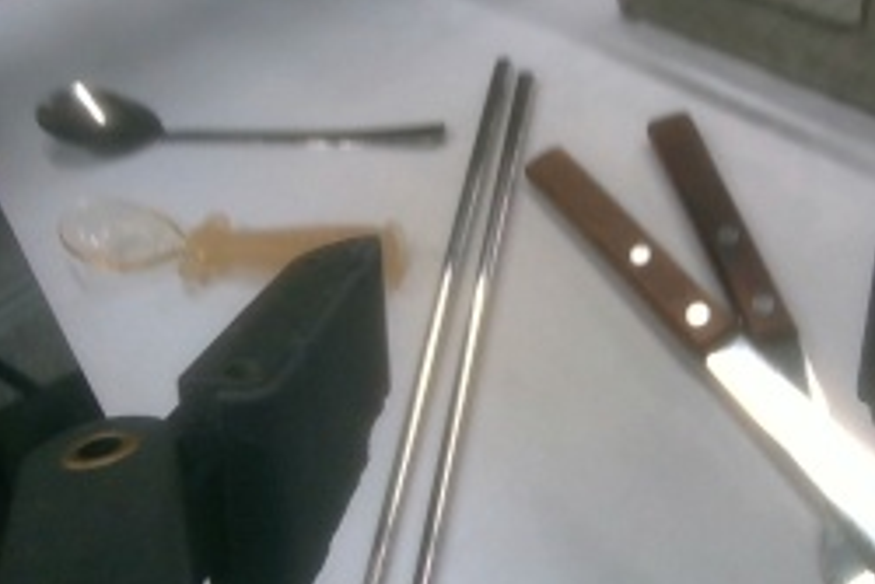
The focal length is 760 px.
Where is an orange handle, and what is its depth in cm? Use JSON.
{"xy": [229, 243], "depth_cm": 25.6}
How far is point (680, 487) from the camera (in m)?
0.185
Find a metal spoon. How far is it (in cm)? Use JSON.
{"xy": [148, 127], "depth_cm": 32.3}
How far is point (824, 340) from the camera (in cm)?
20.6
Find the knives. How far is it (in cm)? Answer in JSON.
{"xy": [691, 278], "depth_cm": 21.4}
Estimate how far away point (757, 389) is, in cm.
19.1
